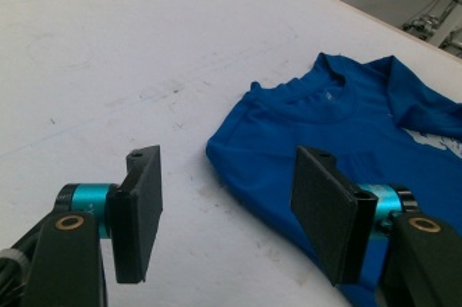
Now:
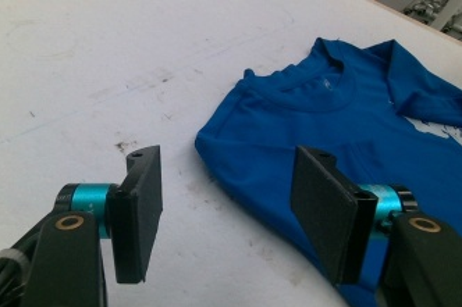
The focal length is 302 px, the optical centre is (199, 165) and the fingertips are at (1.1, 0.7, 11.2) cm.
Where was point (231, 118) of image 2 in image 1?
[239, 128]
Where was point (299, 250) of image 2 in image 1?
[304, 252]
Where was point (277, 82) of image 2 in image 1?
[282, 94]
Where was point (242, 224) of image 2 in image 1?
[251, 227]
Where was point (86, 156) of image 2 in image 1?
[104, 161]
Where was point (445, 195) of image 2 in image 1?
[444, 203]
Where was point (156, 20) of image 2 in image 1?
[166, 34]
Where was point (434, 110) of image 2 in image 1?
[432, 122]
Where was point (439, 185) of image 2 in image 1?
[437, 194]
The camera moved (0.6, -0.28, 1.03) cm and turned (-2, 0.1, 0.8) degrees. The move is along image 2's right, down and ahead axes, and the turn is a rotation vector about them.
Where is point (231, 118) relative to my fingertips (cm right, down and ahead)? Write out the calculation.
Match in image 1: (239, 128)
Lens distortion: small
With the camera's turn undone = (239, 128) rotated by (2, -0.1, -0.8) degrees = (238, 117)
Shift in x = 238 − 231 = 7 px, too small to triangulate
Estimated depth ≈ 20.9 cm
Right of the camera = (x − centre x) × depth / focal length = (231 − 199) × 20.9 / 302 = 2.2 cm
Down from the camera = (y − centre y) × depth / focal length = (118 − 165) × 20.9 / 302 = -3.3 cm
Offset = (right, down, depth) − fingertips = (2.2, -3.3, 20.9) − (1.1, 0.7, 11.2) = (1.1, -4.0, 9.7) cm
Would the fingertips close on that exact spot? no
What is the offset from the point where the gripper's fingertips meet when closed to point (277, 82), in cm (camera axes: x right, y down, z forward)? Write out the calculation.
Match in image 1: (282, 94)
Lens distortion: small
With the camera's turn undone = (282, 94) rotated by (2, -0.1, -0.8) degrees = (281, 82)
Shift in x = 281 − 277 = 4 px, too small to triangulate
Estimated depth ≈ 25.4 cm
Right of the camera = (x − centre x) × depth / focal length = (277 − 199) × 25.4 / 302 = 6.6 cm
Down from the camera = (y − centre y) × depth / focal length = (82 − 165) × 25.4 / 302 = -7.0 cm
Offset = (right, down, depth) − fingertips = (6.6, -7.0, 25.4) − (1.1, 0.7, 11.2) = (5.5, -7.7, 14.2) cm
Would the fingertips close on that exact spot? no
